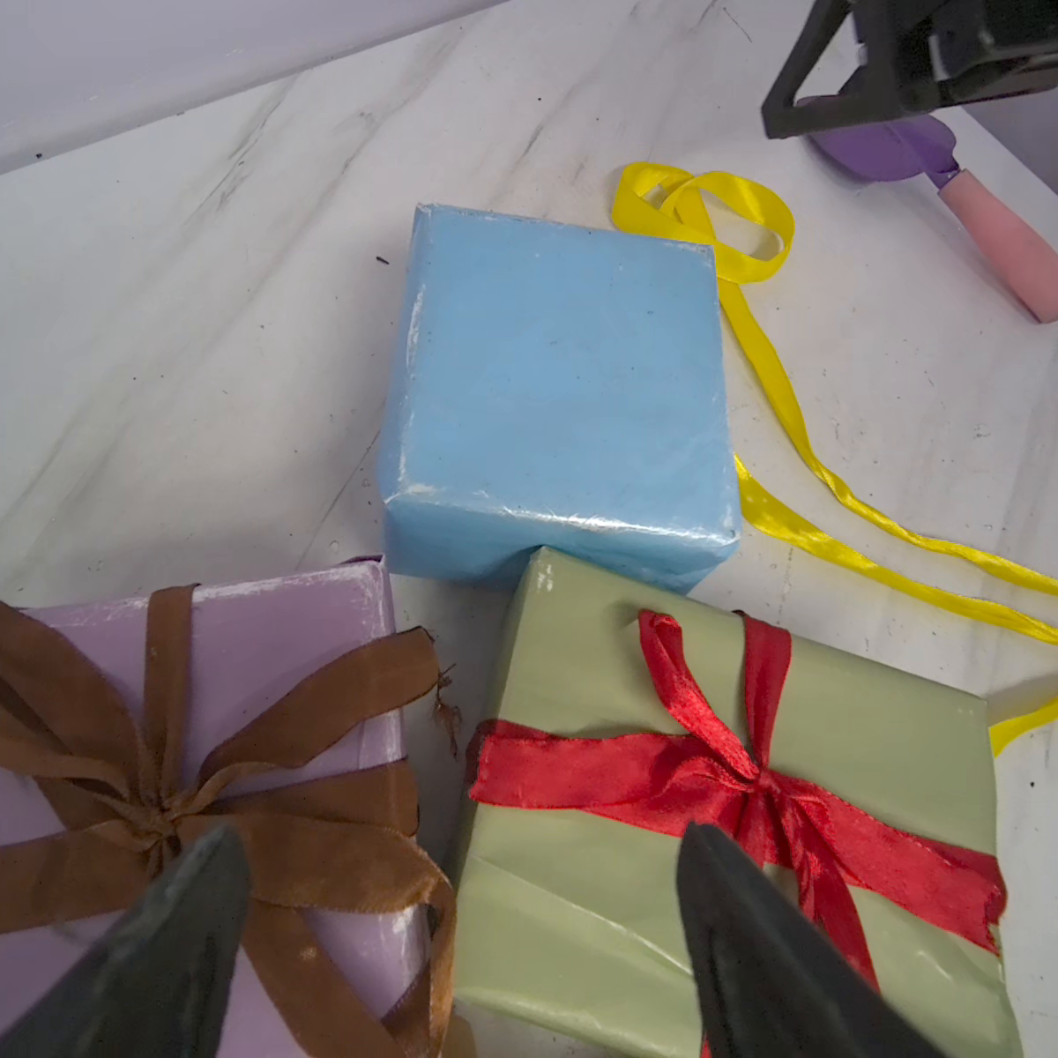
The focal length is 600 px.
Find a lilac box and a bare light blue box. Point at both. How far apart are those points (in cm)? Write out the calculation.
Lilac box: pixel (271, 642), depth ≈ 18.6 cm
Bare light blue box: pixel (555, 393), depth ≈ 22.6 cm
Difference in the image plane ≈ 12.4 cm
Depth difference = 22.6 - 18.6 = 4.0 cm
Total distance = √(difference in the image plane² + depth difference²) = √(12.4² + 4.0²) = 13.0 cm
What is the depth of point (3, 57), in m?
0.324
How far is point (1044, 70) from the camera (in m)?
0.207
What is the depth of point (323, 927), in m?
0.159
